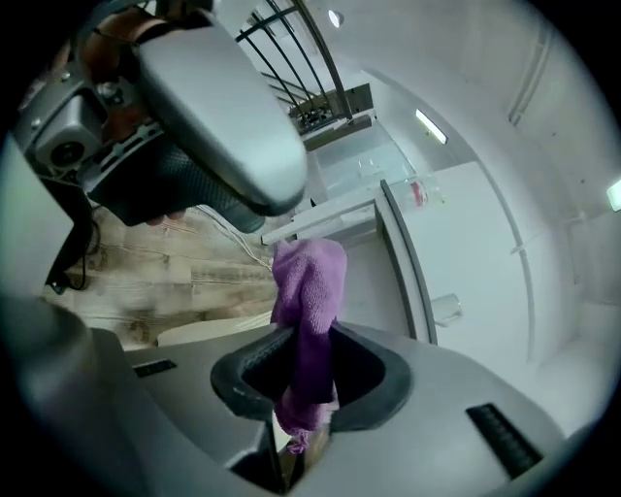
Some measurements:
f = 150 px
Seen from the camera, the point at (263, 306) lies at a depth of 71.8cm.
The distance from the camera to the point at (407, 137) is 305.7cm.
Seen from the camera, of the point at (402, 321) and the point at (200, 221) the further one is the point at (402, 321).
